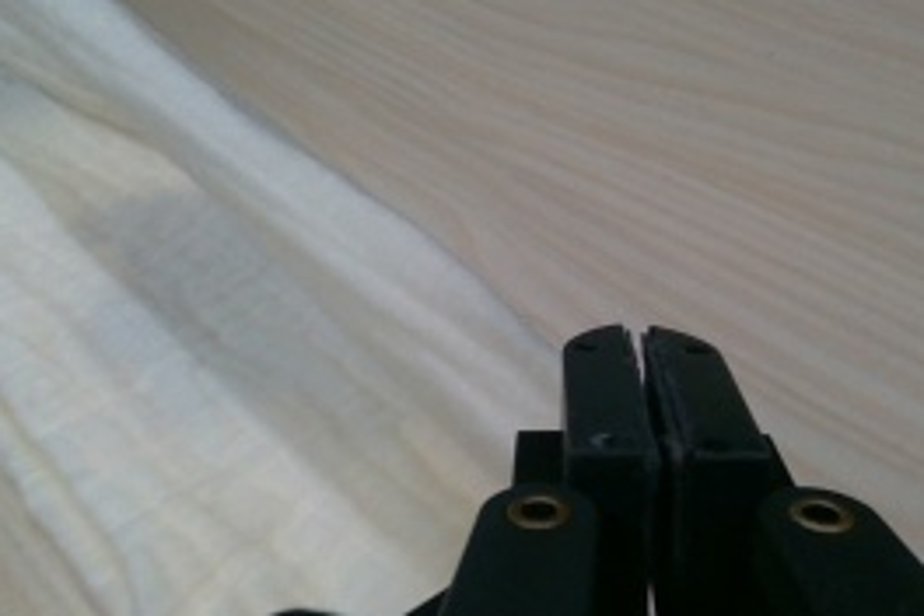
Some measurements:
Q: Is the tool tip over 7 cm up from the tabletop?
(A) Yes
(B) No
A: B
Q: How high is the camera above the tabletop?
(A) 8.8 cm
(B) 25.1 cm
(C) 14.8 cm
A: C
